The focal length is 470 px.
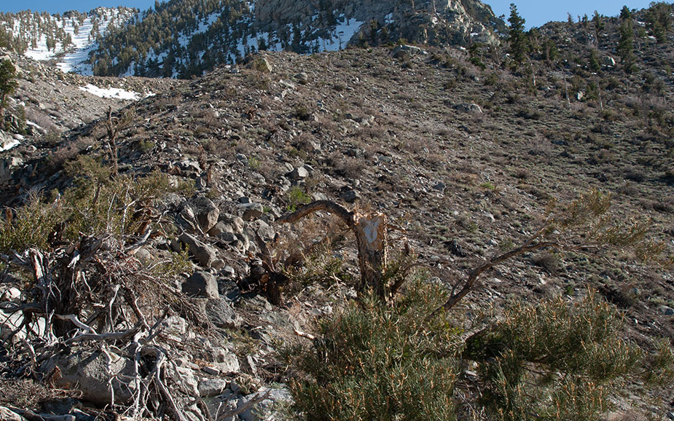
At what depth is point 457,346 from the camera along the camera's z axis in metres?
4.78

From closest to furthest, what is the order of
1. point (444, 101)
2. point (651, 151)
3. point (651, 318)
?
point (651, 318)
point (651, 151)
point (444, 101)

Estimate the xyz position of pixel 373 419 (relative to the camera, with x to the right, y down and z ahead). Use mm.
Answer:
(264, 1542, 3476)

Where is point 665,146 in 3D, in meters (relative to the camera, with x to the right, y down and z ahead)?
(16.15, -3.13, 24.10)

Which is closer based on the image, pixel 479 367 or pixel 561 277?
pixel 479 367

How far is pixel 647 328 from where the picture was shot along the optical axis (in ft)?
33.2

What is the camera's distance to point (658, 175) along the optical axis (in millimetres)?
20942

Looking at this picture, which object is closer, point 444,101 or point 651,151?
point 651,151

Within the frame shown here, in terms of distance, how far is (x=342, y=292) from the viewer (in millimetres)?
7872

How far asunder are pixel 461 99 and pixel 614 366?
85.1 ft

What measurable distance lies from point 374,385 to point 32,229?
4111 millimetres

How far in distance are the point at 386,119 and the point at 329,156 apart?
284 inches

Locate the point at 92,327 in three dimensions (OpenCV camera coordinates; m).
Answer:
(-2.57, 1.23, 4.83)

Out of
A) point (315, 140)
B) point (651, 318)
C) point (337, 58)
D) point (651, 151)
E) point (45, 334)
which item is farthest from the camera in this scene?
point (337, 58)

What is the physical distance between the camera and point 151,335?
4332 mm

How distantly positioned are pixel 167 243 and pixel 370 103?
17377 millimetres

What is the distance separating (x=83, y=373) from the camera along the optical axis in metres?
4.11

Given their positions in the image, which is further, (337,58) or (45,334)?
(337,58)

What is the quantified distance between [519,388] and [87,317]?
4.34 metres

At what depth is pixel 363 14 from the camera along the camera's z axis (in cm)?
6368

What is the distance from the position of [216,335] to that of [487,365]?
126 inches

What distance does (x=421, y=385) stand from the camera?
364cm

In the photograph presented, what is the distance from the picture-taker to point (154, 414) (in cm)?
421
